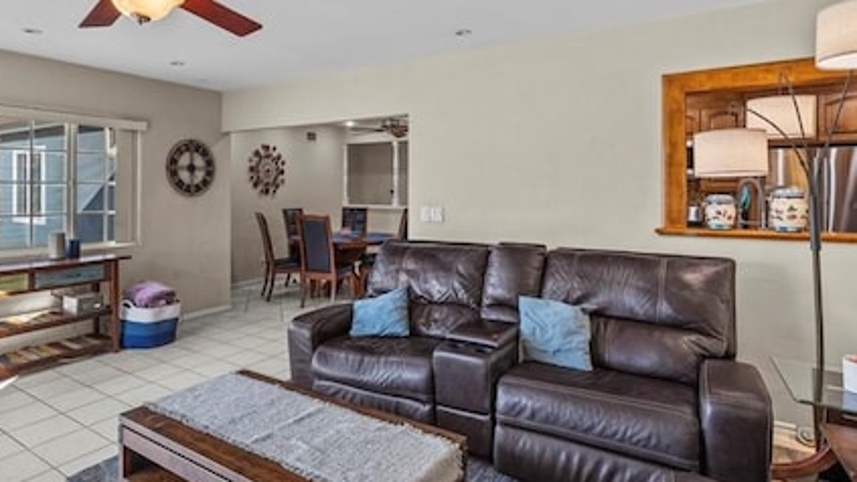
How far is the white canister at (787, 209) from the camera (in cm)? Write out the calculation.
Edge pixels: (787, 186), (787, 232)
True span ≈ 26.0 cm
Apparent span = 232 - 186 = 46 px
Focal length ≈ 520 px
Depth = focal length × true span / apparent span = 520 × 26.0 / 46 = 293.9 cm
